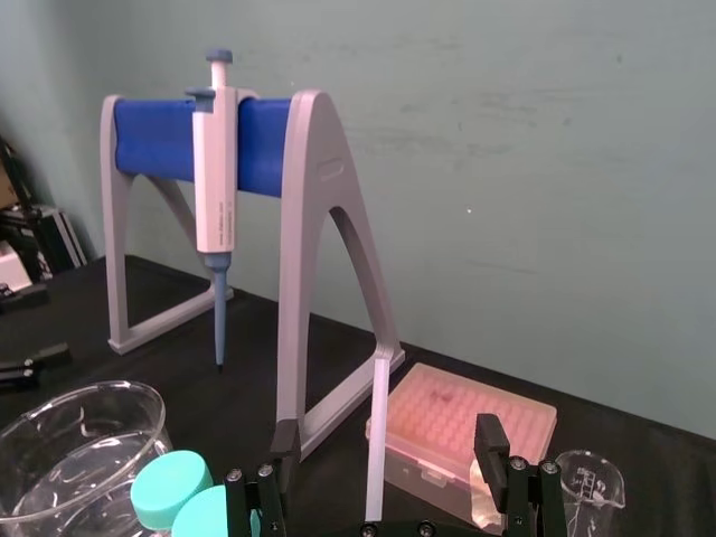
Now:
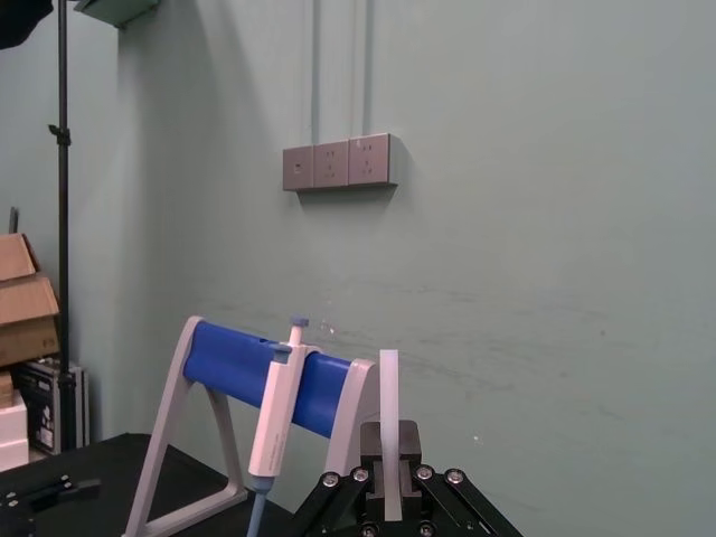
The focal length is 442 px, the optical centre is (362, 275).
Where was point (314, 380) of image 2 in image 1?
[254, 133]
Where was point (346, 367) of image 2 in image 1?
[287, 105]
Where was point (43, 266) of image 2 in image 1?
out of view
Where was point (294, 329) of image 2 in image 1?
[215, 67]
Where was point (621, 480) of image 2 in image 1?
[622, 229]
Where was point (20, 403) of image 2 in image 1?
[10, 252]
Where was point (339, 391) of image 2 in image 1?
[283, 136]
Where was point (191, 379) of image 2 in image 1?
[129, 173]
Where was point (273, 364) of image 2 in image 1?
[196, 115]
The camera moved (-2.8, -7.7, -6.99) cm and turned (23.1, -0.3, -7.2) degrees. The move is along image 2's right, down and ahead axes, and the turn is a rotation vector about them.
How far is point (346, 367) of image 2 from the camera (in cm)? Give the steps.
Same point in image 1: (287, 105)
Lens distortion: small
Without the rotation = (287, 105) rotated by (-23.1, 0.3, 7.2) degrees = (304, 283)
Disparity in y = 283 − 367 = -84 px
Pixels from centre = 283 − 275 = 8 px
Depth = (focal length × move down − pixels from centre × move ahead) / disparity = (442 × (-7.7) − 8 × (-6.99)) / (-84) = (-3403.4 − (-55.92)) / (-84) = -3347.48 / (-84) = 39.9 cm
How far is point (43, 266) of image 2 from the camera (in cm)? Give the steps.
Same point in image 1: out of view, so can't triangulate
Depth ≈ 180.4 cm
